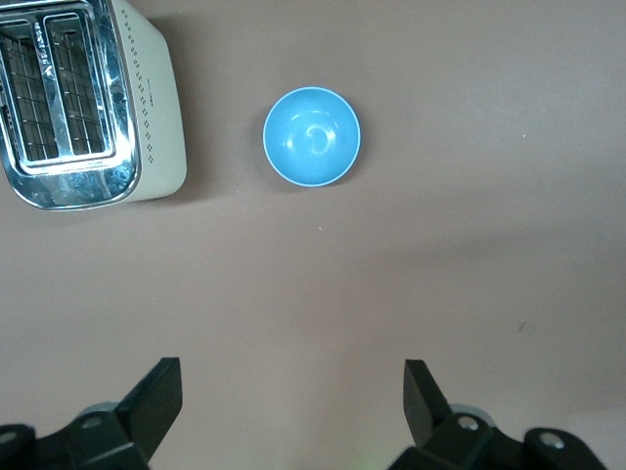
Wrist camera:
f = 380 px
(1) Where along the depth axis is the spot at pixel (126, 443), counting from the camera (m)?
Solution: 0.097m
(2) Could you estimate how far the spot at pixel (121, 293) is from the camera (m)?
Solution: 0.617m
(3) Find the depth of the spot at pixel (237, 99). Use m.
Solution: 0.568m
